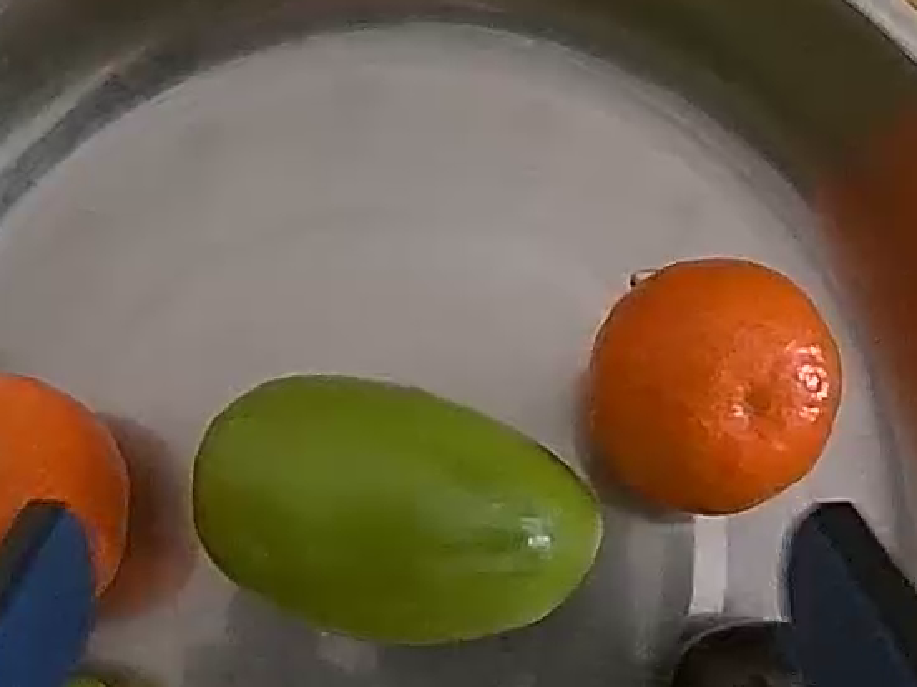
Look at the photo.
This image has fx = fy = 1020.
Input: Which way should the camera turn, right or left, for the steel bowl at (303, 95) to leave the frame before whatever is at the centre of the current view does?
Options: right | left
Output: right
Input: Which direction, right or left, would you tug the steel bowl at (303, 95) to get it farther from the middle of the image?
Options: right | left
Output: left
